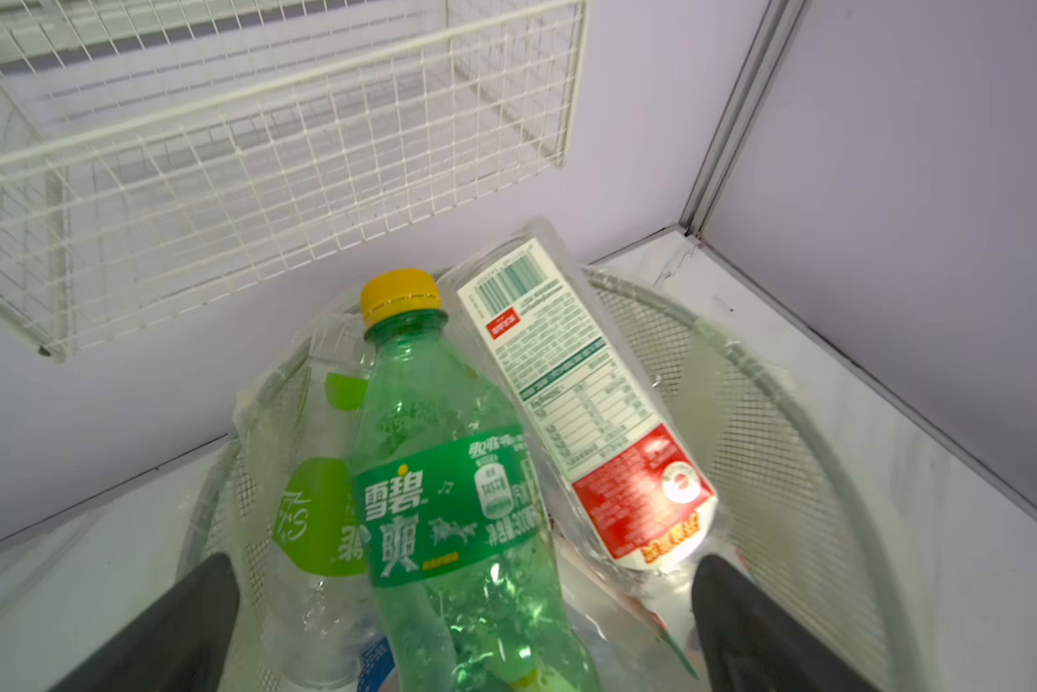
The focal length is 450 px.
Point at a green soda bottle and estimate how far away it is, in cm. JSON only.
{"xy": [496, 667], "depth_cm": 12.3}
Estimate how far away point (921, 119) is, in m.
0.463
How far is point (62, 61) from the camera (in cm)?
24.4
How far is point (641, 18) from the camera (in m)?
0.441
